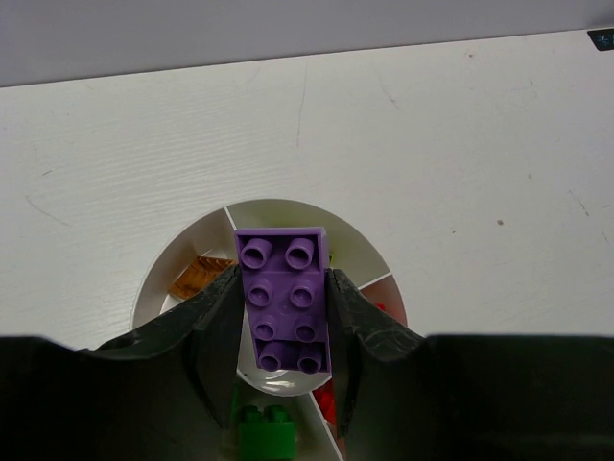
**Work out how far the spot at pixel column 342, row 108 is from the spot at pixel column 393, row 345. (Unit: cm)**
33.0

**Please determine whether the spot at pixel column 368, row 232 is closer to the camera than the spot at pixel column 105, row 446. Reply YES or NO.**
NO

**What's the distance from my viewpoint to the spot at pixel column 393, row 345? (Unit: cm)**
7.4

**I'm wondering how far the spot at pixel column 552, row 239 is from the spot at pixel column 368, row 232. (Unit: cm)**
19.9

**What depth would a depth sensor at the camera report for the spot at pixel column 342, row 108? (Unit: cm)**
36.9

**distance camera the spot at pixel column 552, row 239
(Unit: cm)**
37.6

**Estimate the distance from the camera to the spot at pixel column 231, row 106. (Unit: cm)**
34.1

